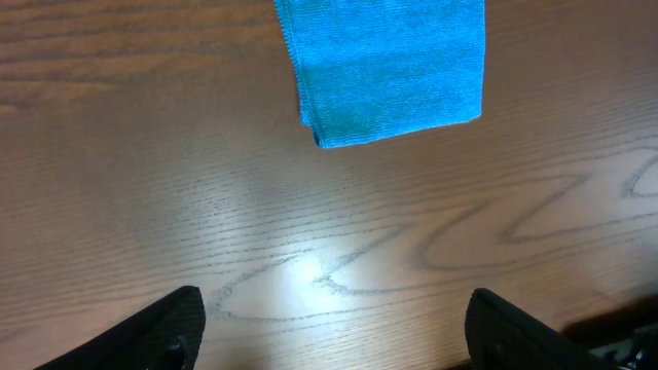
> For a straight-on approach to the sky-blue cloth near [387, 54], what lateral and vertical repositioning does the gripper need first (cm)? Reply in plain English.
About 4.3 centimeters right and 5.0 centimeters up.
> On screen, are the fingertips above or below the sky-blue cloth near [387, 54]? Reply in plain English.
The fingertips appear below the sky-blue cloth near [387, 54] in the picture.
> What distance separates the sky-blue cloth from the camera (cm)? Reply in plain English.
About 25.4 centimeters.
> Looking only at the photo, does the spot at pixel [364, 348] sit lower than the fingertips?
Yes.
